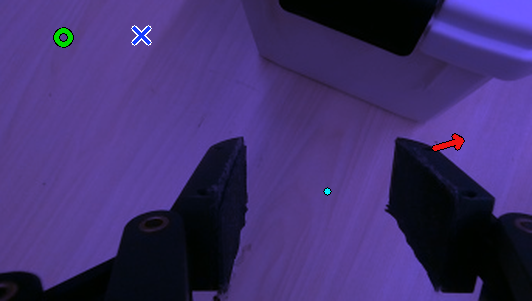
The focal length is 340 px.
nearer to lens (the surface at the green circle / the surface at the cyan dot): the surface at the cyan dot
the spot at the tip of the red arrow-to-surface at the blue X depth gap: 0.05 m
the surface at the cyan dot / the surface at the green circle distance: 0.27 m
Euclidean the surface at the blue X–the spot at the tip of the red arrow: 0.28 m
